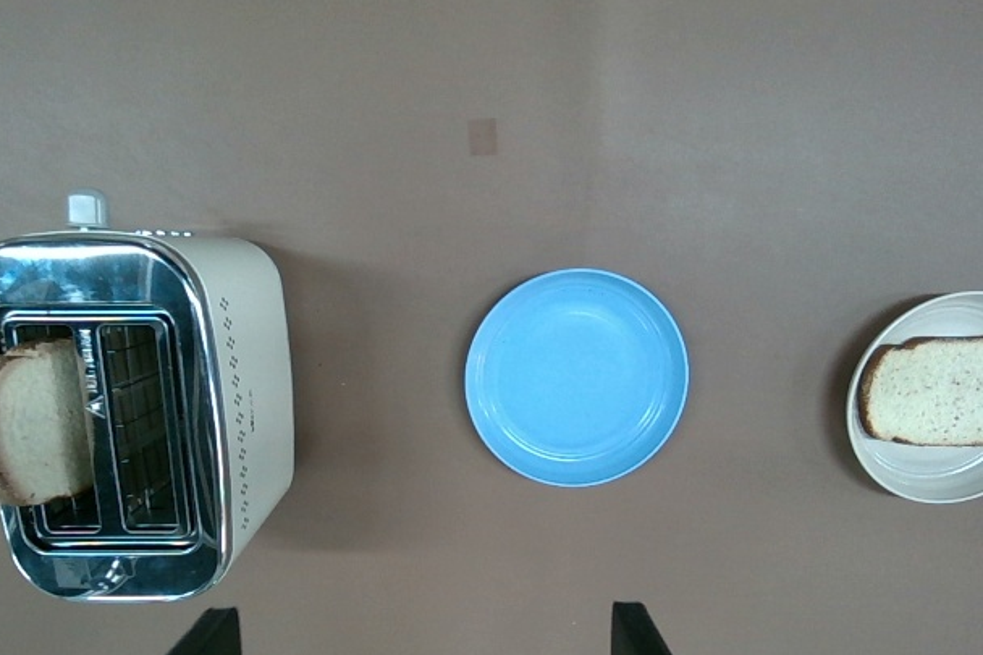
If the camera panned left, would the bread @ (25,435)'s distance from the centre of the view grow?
no
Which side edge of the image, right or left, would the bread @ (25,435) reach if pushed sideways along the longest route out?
right
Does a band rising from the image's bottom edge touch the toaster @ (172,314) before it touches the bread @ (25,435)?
no
